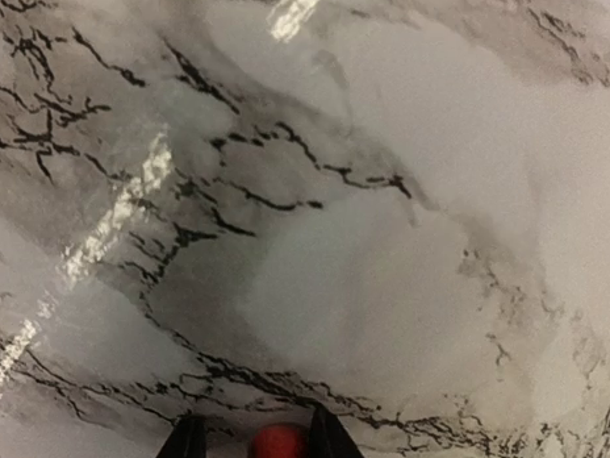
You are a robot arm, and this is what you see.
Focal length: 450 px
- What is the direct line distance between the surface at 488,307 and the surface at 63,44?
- Approximately 10.0 centimeters.
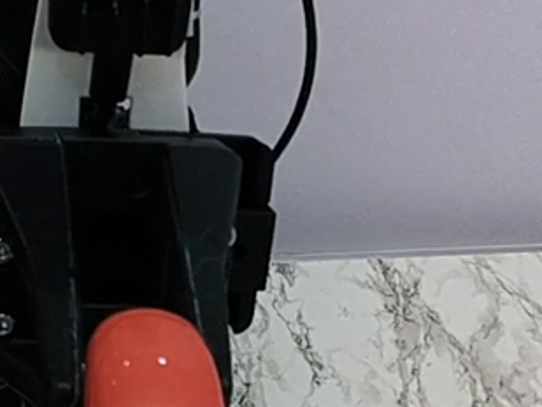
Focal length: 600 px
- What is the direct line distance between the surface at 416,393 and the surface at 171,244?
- Approximately 47.4 centimeters.
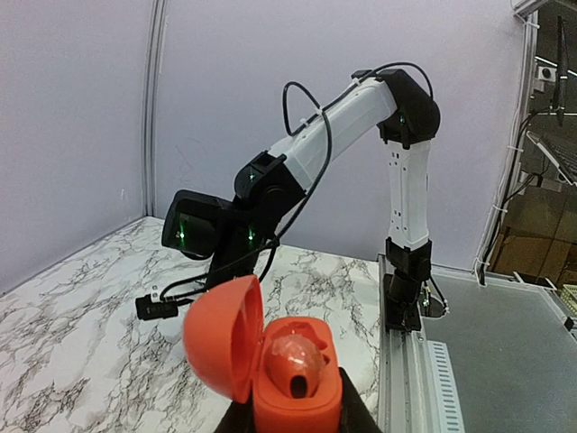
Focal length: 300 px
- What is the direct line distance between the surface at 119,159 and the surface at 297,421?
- Approximately 89.0 centimeters.
